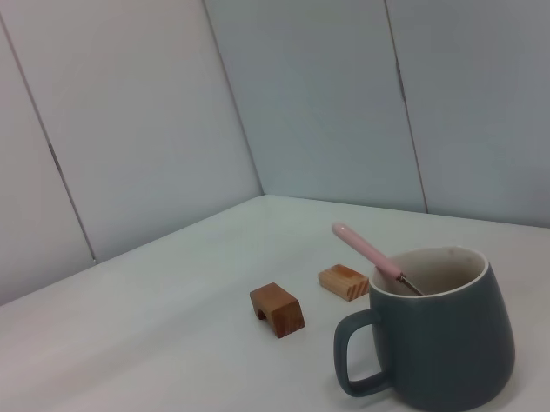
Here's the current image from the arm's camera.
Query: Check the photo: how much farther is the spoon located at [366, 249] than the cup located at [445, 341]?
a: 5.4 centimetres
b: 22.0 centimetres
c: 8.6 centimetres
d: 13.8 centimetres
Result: a
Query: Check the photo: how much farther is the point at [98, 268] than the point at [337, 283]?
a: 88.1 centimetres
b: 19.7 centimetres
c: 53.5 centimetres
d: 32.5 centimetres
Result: d
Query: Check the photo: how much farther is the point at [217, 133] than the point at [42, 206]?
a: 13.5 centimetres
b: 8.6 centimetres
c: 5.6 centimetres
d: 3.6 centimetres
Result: a
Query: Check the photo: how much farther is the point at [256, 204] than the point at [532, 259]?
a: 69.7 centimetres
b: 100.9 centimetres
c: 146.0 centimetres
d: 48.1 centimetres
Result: d
